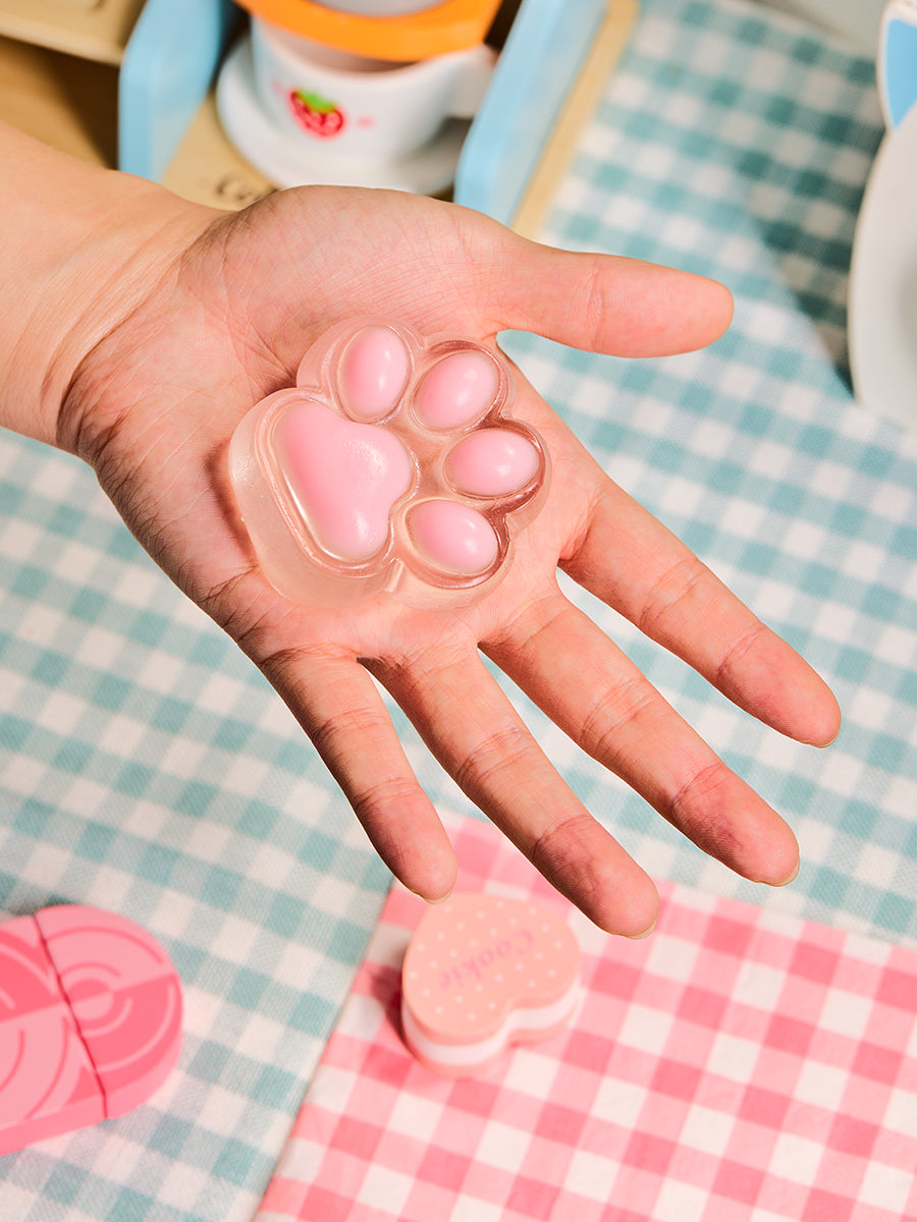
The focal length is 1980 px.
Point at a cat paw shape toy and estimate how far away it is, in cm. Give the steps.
Position in the image: (389, 470)
Edge pixels: (237, 502), (538, 436)
Span in the image = sqrt((538 - 237)^2 + (502 - 436)^2) = 308 px
True span: about 6.4 cm
Depth = focal length * true span / span in the image = 1980 * 6.4 / 308 = 41.1 cm
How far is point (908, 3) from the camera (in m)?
0.506
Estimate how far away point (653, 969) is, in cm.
48.6
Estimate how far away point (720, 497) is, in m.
0.549
